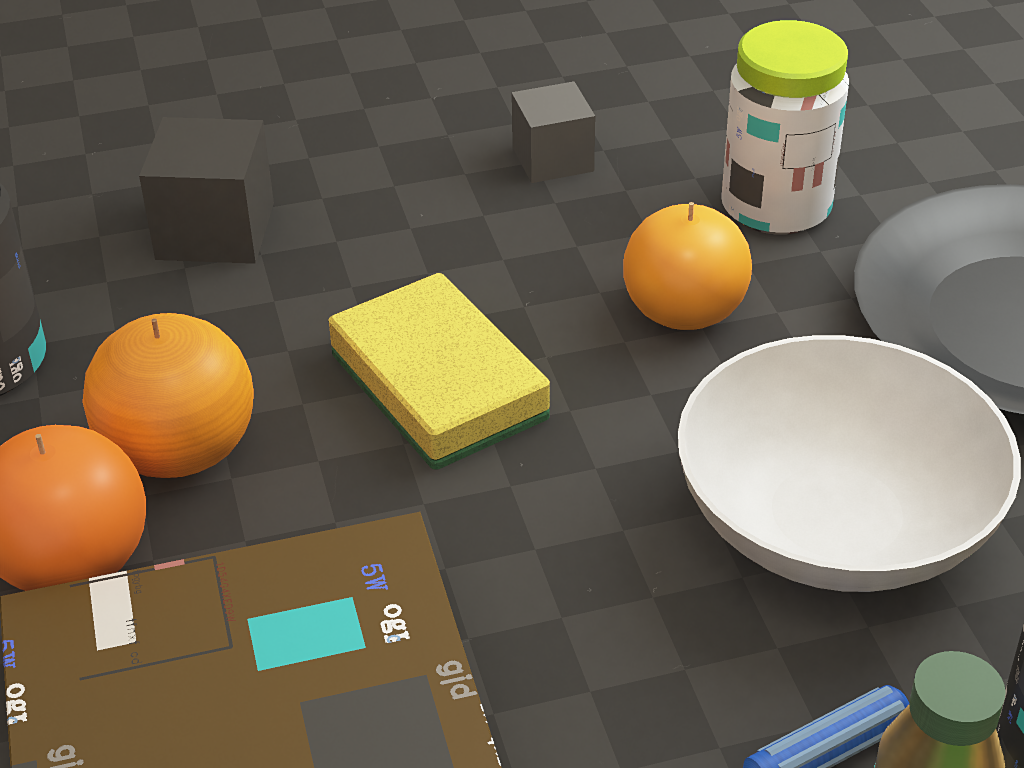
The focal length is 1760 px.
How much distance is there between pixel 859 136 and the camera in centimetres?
107.0

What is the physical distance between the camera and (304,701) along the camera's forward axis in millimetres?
715

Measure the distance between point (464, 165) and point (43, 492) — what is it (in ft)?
1.26

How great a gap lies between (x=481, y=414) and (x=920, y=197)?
328 millimetres

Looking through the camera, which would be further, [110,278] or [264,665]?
[110,278]

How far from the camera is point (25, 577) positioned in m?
0.77

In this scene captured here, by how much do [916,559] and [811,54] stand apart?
29.2 centimetres

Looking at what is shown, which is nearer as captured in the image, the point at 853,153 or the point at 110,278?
the point at 110,278

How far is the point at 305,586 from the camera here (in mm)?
761

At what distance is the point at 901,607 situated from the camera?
0.79m

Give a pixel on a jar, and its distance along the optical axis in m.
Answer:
(785,126), 0.942 m

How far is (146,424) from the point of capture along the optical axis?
2.658 ft

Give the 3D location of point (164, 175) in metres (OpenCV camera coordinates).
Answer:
(-0.188, -0.113, 0.950)

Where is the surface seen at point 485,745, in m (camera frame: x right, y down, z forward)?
(-0.011, 0.144, 0.697)

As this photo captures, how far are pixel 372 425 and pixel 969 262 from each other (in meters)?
0.34

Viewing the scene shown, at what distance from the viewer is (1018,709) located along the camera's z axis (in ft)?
2.23

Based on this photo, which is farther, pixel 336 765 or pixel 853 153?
pixel 853 153

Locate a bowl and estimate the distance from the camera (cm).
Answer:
(847, 461), 85.5 cm

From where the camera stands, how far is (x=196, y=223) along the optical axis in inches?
38.15
